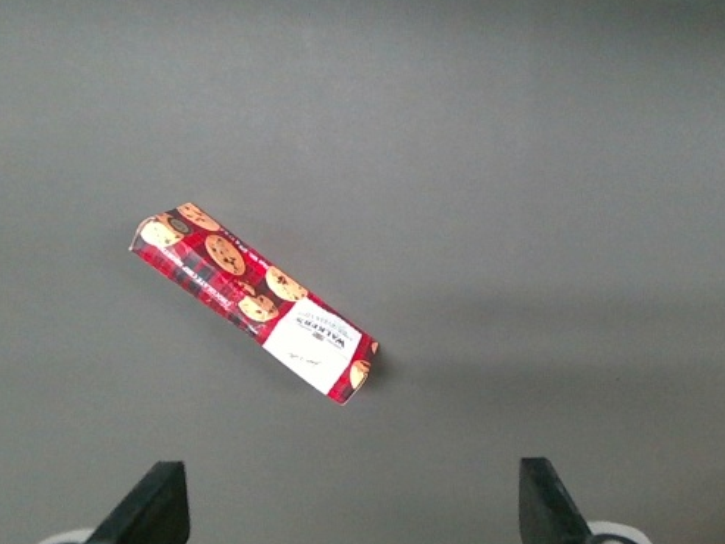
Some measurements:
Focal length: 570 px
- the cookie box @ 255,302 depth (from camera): 0.50 m.
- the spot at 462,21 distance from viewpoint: 0.51 m.
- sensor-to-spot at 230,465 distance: 0.60 m.
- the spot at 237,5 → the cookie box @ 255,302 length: 0.27 m.
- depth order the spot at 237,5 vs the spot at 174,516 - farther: The spot at 237,5.
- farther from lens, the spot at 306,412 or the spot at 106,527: The spot at 306,412.
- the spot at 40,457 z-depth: 0.61 m.
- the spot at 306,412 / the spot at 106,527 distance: 0.49 m.
